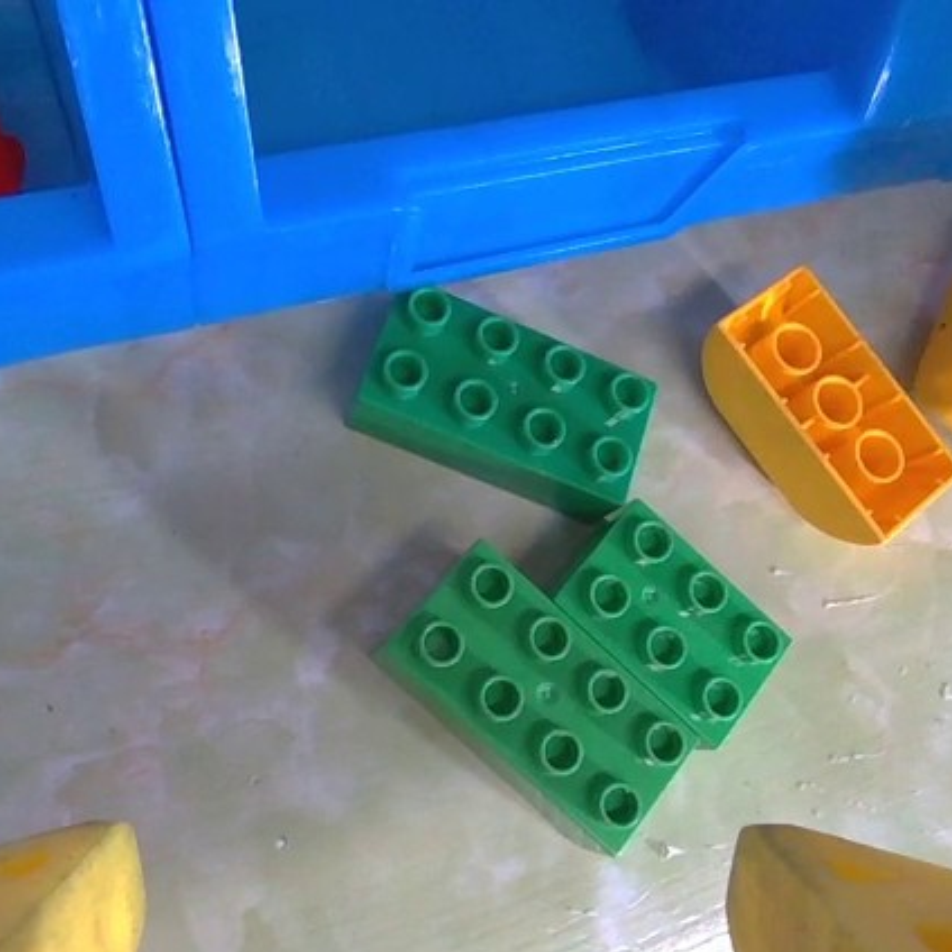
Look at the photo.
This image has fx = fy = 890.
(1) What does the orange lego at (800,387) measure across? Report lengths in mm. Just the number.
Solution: 37
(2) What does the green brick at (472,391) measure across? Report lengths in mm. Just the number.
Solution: 35
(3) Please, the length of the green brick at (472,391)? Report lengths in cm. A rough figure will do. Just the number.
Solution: 6
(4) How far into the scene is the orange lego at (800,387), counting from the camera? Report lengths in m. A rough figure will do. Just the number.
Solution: 0.21
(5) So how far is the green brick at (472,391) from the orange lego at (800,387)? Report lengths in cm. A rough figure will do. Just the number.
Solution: 8
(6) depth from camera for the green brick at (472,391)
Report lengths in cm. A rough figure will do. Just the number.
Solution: 19
